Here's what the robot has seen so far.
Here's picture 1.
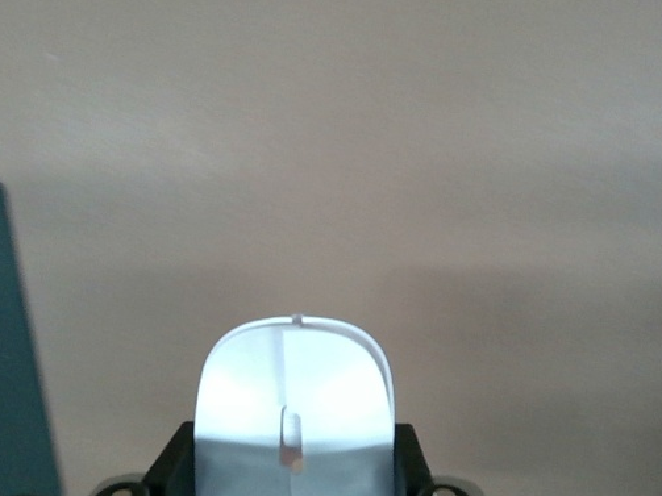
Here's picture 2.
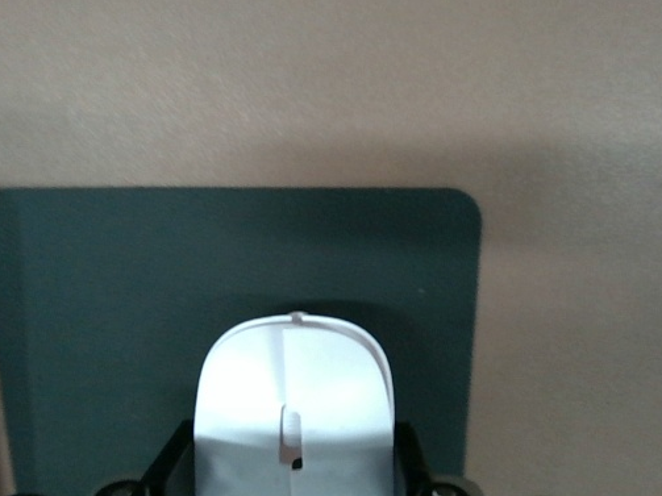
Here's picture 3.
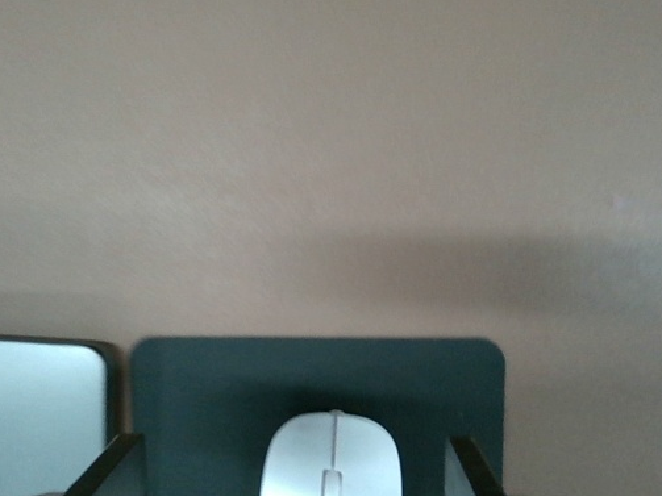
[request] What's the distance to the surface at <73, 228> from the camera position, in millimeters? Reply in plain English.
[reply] It's about 222 millimetres away.
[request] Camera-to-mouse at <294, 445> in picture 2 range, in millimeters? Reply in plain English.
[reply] Estimated at 130 millimetres.
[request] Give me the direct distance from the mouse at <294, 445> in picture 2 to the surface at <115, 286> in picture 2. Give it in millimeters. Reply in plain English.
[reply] Around 81 millimetres.
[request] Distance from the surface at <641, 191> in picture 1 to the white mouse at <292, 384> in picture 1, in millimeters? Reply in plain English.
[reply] Estimated: 211 millimetres.
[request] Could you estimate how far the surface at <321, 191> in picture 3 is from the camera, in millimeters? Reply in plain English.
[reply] Maybe 218 millimetres.
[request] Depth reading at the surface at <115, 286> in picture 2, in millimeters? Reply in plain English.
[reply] Estimated at 166 millimetres.
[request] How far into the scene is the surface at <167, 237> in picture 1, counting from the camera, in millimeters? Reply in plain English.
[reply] That's 279 millimetres.
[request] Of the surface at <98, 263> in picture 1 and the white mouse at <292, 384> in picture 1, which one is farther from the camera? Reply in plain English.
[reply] The surface at <98, 263> in picture 1 is deeper.
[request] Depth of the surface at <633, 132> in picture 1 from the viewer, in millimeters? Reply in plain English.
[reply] That's 247 millimetres.
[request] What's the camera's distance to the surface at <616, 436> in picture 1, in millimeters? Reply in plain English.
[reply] Its depth is about 270 millimetres.
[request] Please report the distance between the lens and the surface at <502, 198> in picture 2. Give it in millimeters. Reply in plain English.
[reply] Close to 159 millimetres.
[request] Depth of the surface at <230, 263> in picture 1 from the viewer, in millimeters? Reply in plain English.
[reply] The camera is 277 millimetres from the surface at <230, 263> in picture 1.
